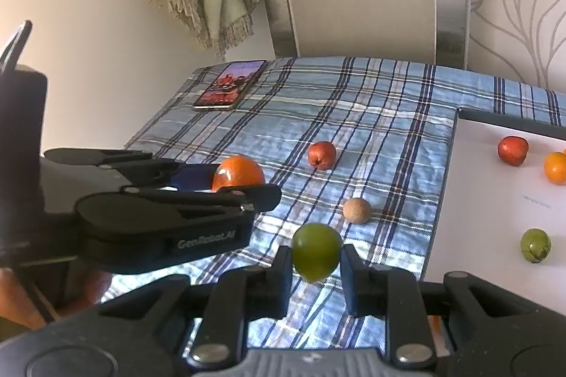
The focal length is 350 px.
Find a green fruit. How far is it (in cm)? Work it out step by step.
Location: (316, 251)
Opposite edges: (317, 222), (317, 281)
Size in pixels = 281 − 222 = 59 px
Physical size ≈ 2.6 cm
Depth = focal length × physical size / size in pixels = 350 × 2.6 / 59 = 15.4 cm
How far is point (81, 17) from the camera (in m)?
0.446
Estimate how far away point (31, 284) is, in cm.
10.8
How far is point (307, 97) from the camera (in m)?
0.504
